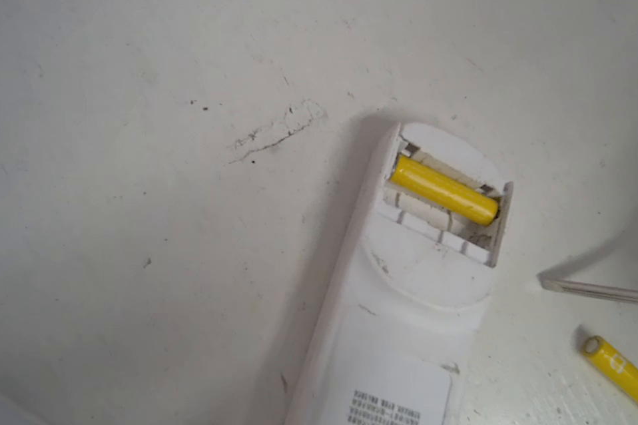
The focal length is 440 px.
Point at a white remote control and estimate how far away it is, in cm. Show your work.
Position in the image: (383, 391)
Opposite edges: (311, 340), (464, 377)
Span in pixels = √((464 − 311)² + (377 − 340)²) = 157 px
True span ≈ 5.3 cm
Depth = focal length × true span / span in pixels = 440 × 5.3 / 157 = 14.9 cm
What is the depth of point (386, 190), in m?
0.164
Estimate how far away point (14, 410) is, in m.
0.130
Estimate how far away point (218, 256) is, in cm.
15.4
